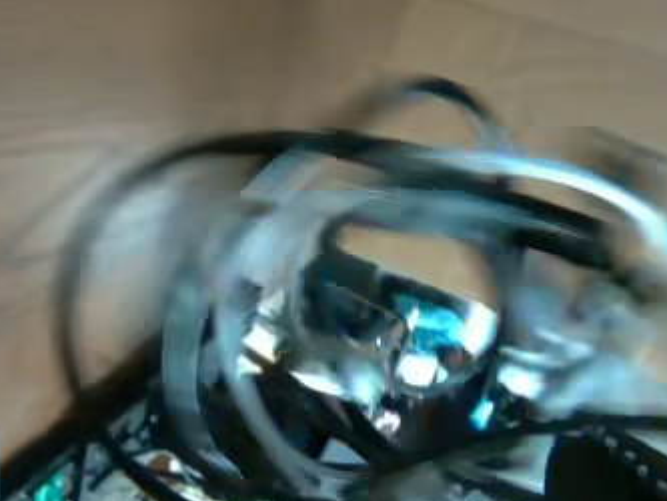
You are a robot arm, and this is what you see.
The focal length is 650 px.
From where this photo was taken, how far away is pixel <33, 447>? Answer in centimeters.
42.6 cm.

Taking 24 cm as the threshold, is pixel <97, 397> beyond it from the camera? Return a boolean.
True

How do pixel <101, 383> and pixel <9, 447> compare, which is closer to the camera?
Pixel <9, 447>.

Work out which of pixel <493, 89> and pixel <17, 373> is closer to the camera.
Pixel <17, 373>.

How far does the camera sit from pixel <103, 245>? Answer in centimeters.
41.4 cm.

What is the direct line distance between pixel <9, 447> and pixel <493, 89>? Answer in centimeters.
74.4 cm.

